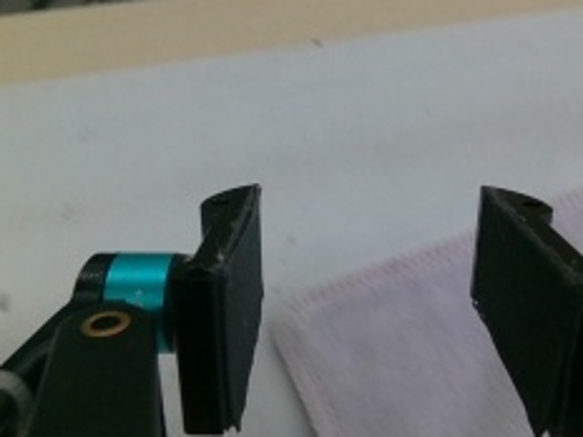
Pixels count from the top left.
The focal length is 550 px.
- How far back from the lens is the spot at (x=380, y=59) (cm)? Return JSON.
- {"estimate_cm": 22.0}
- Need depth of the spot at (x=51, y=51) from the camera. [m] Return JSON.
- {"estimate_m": 0.236}
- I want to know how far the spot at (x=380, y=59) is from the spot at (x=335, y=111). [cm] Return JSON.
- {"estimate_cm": 3.7}
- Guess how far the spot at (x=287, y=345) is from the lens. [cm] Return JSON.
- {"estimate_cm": 15.1}
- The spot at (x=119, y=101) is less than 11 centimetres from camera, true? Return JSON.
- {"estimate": false}
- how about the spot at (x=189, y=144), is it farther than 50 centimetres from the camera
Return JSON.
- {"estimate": false}
